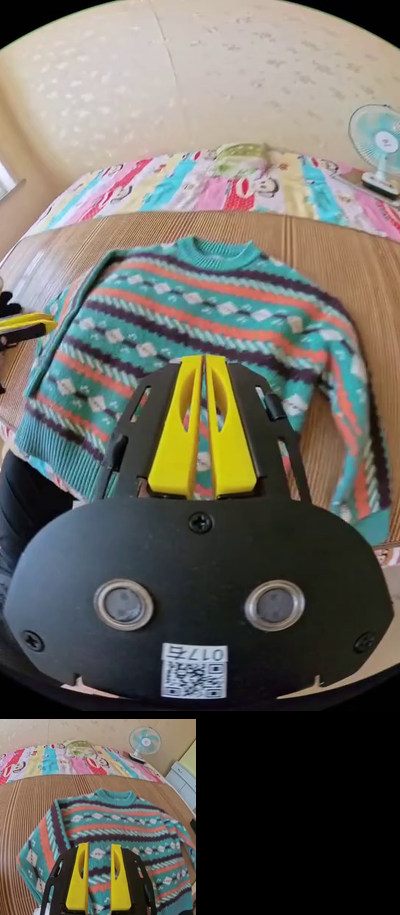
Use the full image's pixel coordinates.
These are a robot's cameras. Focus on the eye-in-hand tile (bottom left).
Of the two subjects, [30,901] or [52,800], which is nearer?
[30,901]

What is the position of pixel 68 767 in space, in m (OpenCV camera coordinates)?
(-0.242, -0.424, 0.805)

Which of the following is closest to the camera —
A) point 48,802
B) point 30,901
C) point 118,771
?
point 30,901

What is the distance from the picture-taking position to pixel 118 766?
3.373 feet

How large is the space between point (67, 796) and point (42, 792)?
148 mm

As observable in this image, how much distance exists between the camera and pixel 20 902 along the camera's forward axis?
0.188m

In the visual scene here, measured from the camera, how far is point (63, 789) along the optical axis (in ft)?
1.930

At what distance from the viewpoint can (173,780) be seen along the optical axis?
6.411 feet

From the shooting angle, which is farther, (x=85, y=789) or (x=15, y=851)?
(x=85, y=789)

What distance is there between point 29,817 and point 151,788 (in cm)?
95.7

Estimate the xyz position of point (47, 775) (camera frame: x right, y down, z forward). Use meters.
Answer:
(-0.348, -0.312, 0.663)

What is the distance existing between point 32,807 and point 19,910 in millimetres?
442

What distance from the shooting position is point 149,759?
176.5 cm

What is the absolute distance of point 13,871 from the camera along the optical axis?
9.80 inches

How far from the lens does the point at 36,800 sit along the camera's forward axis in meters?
0.490

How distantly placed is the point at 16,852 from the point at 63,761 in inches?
33.11

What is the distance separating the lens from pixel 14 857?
0.925 ft
